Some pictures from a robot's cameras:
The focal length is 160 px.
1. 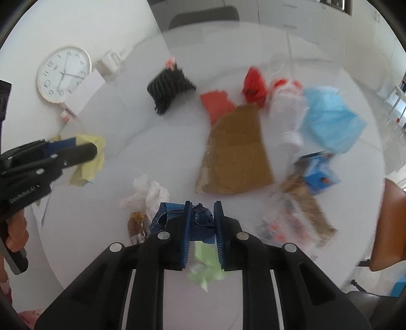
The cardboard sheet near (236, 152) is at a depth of two hundred twenty-seven millimetres.
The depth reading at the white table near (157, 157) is two hundred fifty-nine millimetres.
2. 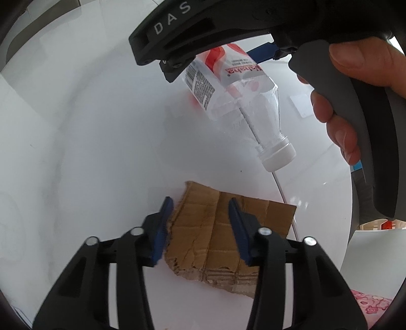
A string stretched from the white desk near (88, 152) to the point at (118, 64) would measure one hundred three millimetres.
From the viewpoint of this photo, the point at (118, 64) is one hundred twenty-six millimetres away.
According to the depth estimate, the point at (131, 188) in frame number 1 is two hundred forty-six millimetres from the camera.
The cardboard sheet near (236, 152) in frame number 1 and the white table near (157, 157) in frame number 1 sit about one hundred thirty-one millimetres from each other.
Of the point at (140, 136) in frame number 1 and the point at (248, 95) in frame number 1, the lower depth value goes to the point at (248, 95) in frame number 1.
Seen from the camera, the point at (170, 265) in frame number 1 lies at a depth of sixty-four millimetres.
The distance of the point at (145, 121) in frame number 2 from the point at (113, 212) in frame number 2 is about seventy-five millimetres.
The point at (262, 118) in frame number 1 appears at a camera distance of two hundred forty-six millimetres.
